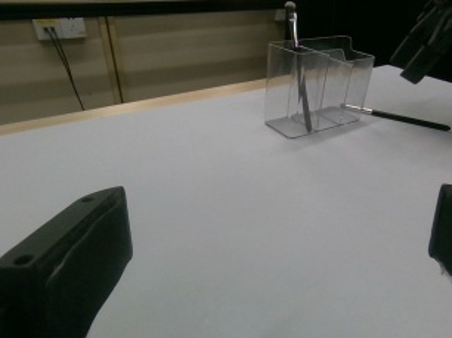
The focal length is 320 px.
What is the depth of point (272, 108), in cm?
39.6
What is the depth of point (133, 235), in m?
0.24
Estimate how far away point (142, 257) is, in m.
0.23
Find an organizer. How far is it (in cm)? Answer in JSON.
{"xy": [321, 71], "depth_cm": 35.5}
